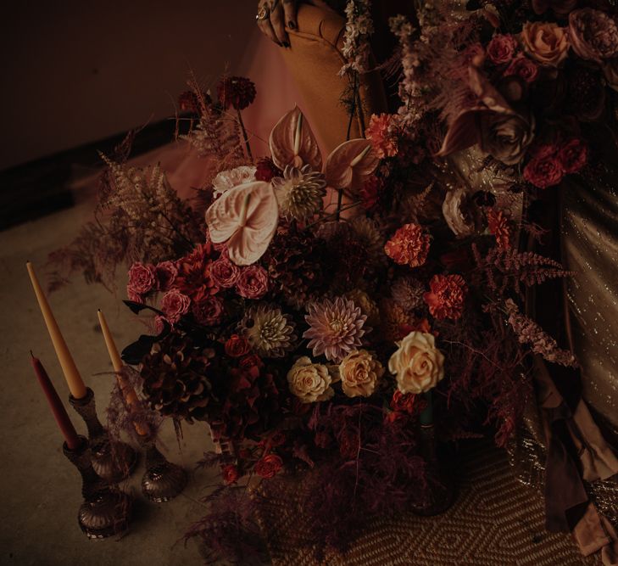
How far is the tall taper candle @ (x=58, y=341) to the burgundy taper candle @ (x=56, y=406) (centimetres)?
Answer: 9 centimeters
